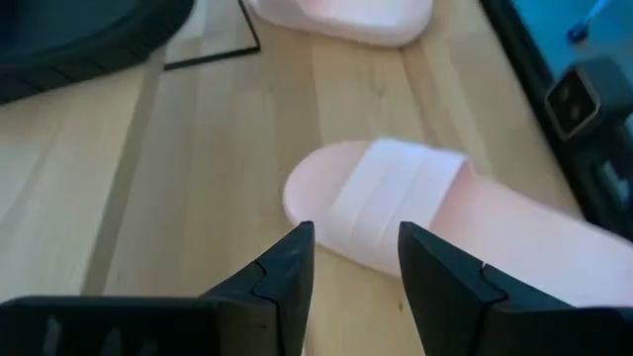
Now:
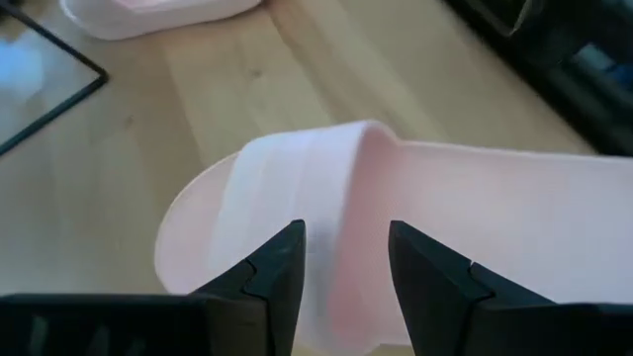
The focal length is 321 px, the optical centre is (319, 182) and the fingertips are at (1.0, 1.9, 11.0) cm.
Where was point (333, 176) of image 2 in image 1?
[436, 188]
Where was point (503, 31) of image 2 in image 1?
[561, 134]
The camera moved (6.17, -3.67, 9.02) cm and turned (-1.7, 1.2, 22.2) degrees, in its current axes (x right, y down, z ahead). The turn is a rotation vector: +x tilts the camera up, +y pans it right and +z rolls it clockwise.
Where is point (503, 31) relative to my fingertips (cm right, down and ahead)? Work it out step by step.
Same point in image 1: (561, 134)
Lens distortion: small, but the parallax is too slight for a reliable depth
Depth ≈ 17.8 cm
Right of the camera ≈ 10.4 cm
Down from the camera ≈ -8.5 cm
From the fingertips = (right, down, depth) - fingertips = (10.4, -8.5, 17.8) - (1.0, 1.9, 11.0) = (9.4, -10.4, 6.8) cm
Between the fingers? no
